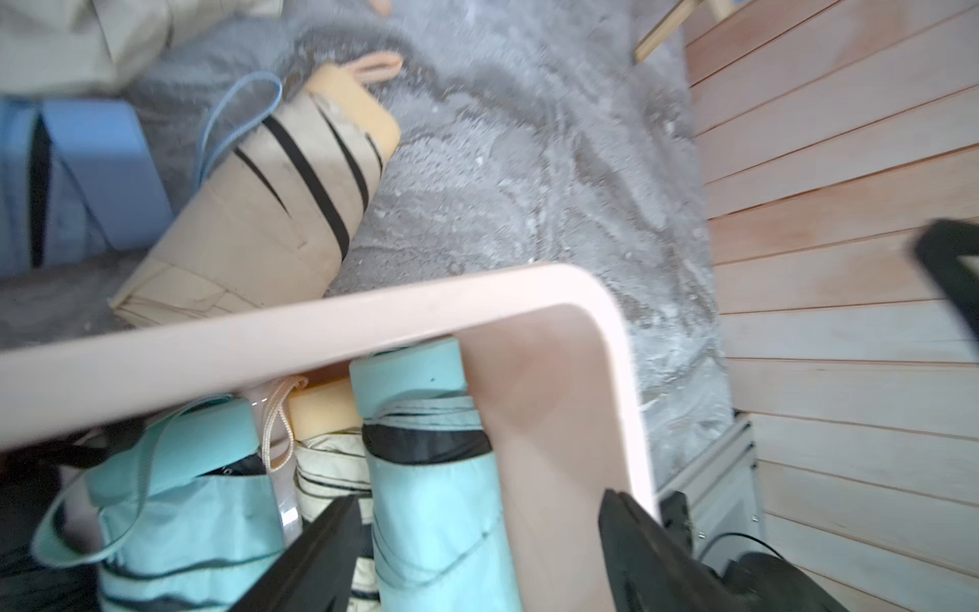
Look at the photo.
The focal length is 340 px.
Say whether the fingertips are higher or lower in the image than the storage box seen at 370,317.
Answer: In the image, the fingertips appear lower than the storage box seen at 370,317.
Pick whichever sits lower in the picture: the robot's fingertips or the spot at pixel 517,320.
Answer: The robot's fingertips are lower in the picture.
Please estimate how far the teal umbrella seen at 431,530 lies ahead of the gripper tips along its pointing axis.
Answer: It's 0.8 inches.
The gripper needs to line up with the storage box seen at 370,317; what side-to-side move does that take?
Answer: Best guess: 0.9 inches to the left.
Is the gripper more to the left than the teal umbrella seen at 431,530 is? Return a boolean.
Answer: False
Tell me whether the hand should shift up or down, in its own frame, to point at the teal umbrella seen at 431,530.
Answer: It's down.
